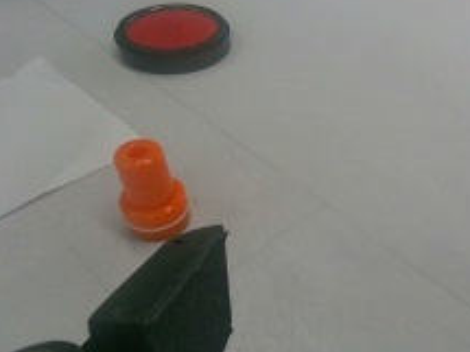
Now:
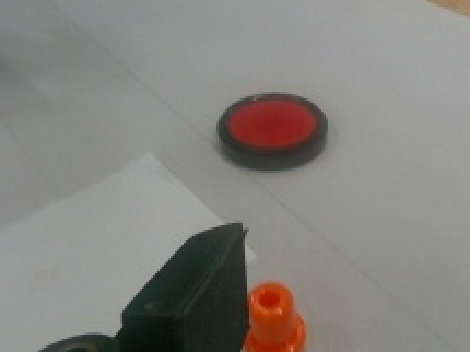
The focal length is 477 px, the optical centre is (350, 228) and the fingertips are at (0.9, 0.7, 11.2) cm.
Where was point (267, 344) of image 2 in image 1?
[144, 203]
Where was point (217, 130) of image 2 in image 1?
[113, 35]
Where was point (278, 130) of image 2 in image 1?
[177, 34]
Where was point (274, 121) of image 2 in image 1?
[173, 27]
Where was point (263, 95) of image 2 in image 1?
[163, 5]
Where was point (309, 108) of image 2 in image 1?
[210, 16]
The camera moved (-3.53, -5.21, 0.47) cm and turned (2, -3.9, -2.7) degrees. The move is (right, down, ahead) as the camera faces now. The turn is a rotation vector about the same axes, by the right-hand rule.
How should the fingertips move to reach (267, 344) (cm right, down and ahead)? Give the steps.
In image 1: (144, 203)
Lens distortion: small
Without the rotation = (144, 203) rotated by (-2, 3.9, 2.7) degrees = (183, 211)
Disparity in y = 211 - 344 = -133 px
Pixels from centre = 211 - 228 = -17 px
Depth = (focal length · move down - pixels from centre · move ahead) / disparity = (477 · (-5.21) - (-17) · 0.47) / (-133) = (-2485.17 - (-7.99)) / (-133) = -2477.18 / (-133) = 18.6 cm
Right of the camera = (x - centre x) · depth / focal length = (267 - 350) · 18.6 / 477 = -3.2 cm
Down from the camera = (y - centre y) · depth / focal length = (344 - 228) · 18.6 / 477 = 4.5 cm
Offset = (right, down, depth) - fingertips = (-3.2, 4.5, 18.6) - (0.9, 0.7, 11.2) = (-4.1, 3.8, 7.4) cm
Would closing now pinch that exact spot? no
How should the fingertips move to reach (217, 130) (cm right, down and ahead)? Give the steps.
In image 1: (113, 35)
Lens distortion: small
Without the rotation = (113, 35) rotated by (-2, 3.9, 2.7) degrees = (163, 50)
Disparity in y = 50 - 130 = -80 px
Pixels from centre = 50 - 228 = -178 px
Depth = (focal length · move down - pixels from centre · move ahead) / disparity = (477 · (-5.21) - (-178) · 0.47) / (-80) = (-2485.17 - (-83.66)) / (-80) = -2401.51 / (-80) = 30.0 cm
Right of the camera ≈ -8.5 cm
Down from the camera ≈ -6.3 cm
Offset = (right, down, depth) - fingertips = (-8.5, -6.3, 30.0) - (0.9, 0.7, 11.2) = (-9.4, -7.0, 18.8) cm
Would closing now pinch that exact spot? no
